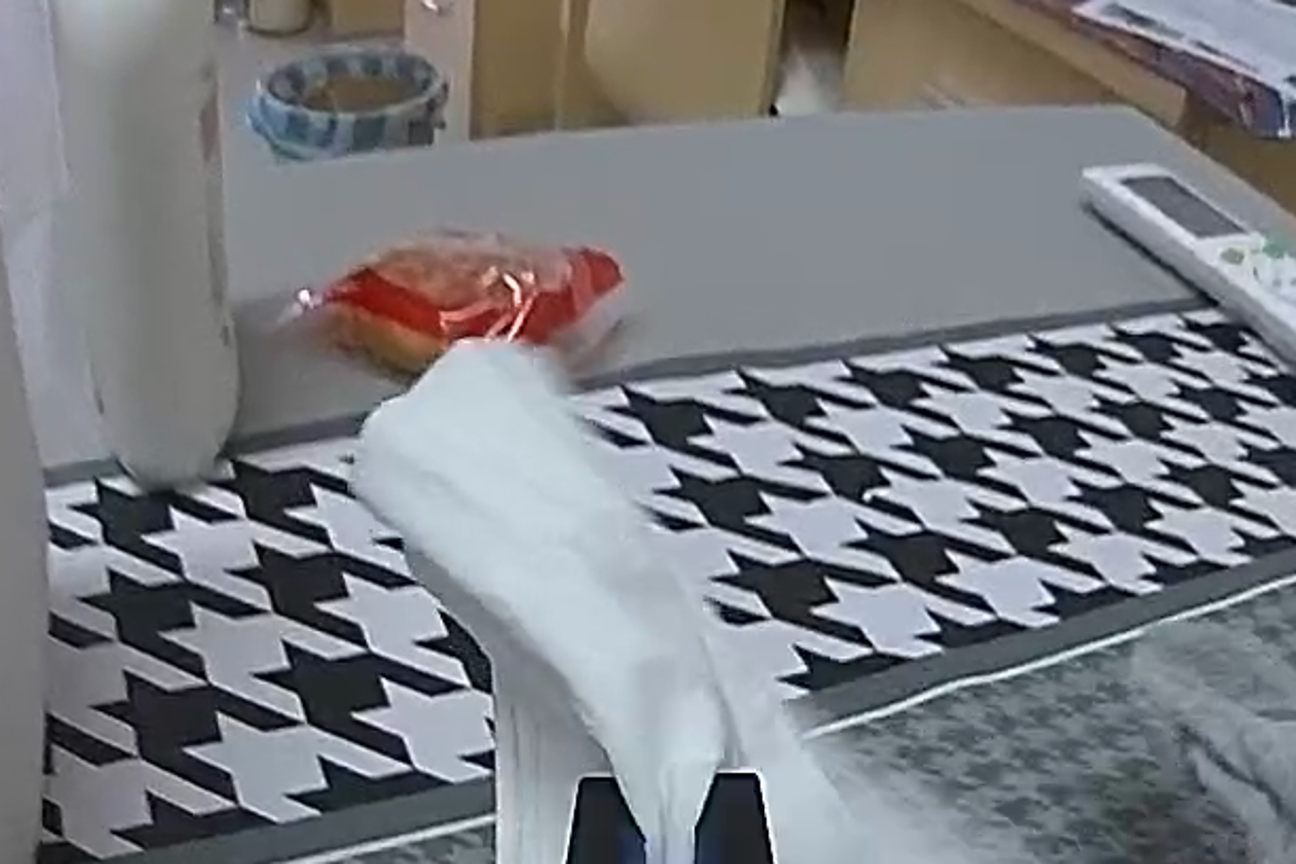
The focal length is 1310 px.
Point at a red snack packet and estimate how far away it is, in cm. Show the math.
Position in the image: (475, 293)
Opposite edges: (317, 331), (619, 268)
Size in pixels = sqrt((619 - 317)^2 + (331 - 268)^2) = 309 px
Physical size ≈ 8.8 cm
Depth = focal length * physical size / size in pixels = 1310 * 8.8 / 309 = 37.3 cm
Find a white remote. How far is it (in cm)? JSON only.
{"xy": [1288, 297], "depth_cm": 42.4}
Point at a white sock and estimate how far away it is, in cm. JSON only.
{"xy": [566, 572], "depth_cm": 14.1}
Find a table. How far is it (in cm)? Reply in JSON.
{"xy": [761, 200], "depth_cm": 46.9}
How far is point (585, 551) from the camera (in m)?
0.14
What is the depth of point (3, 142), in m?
2.09
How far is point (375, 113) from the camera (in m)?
1.64
